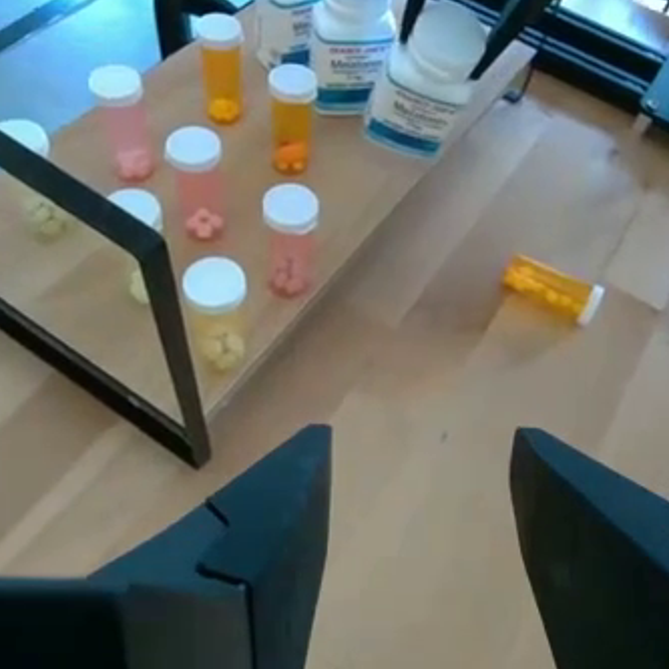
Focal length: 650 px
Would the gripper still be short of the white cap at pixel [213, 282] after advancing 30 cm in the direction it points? No
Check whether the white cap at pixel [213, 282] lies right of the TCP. No
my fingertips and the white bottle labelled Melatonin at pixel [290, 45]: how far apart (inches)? 15 in
